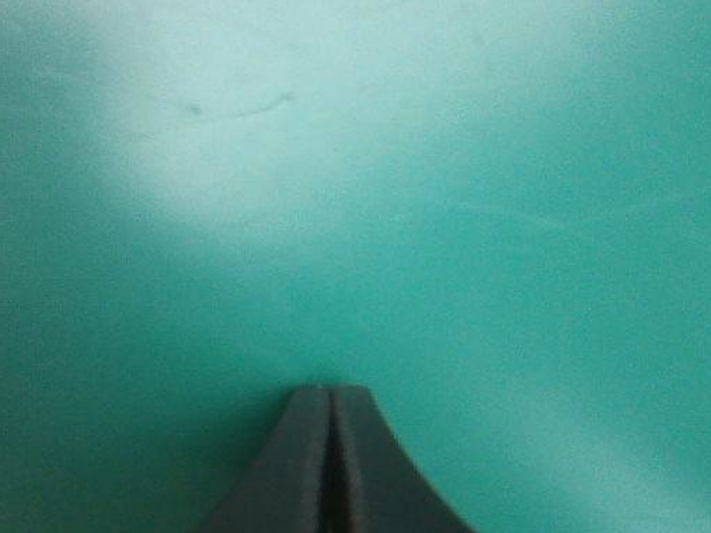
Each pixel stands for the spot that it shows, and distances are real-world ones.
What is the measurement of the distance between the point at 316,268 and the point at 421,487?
1.56 inches

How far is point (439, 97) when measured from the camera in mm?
110

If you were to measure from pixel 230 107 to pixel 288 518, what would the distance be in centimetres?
5.7

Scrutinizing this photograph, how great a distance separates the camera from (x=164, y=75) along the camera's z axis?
0.095 meters

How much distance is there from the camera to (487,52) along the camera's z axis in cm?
11.1

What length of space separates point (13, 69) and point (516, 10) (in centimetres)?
7.5

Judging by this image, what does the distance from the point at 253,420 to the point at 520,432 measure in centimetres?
5.3

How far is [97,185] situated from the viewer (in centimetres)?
9.6

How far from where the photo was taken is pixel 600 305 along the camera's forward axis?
0.440 feet

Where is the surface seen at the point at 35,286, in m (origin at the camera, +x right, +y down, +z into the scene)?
(-0.045, 0.003, 0.097)

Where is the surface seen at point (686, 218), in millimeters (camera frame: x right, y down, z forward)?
(63, -9, 136)

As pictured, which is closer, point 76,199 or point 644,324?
point 76,199

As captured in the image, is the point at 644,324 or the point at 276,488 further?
the point at 644,324

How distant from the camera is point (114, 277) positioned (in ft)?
0.328

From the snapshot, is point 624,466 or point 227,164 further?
point 624,466

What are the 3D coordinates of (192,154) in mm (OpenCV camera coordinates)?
(-24, -16, 99)

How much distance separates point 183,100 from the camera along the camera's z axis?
0.097 meters

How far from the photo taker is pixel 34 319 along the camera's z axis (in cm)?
9.8

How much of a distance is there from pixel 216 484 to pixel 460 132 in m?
0.071

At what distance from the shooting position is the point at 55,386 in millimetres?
101

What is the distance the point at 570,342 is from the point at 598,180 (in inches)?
1.23
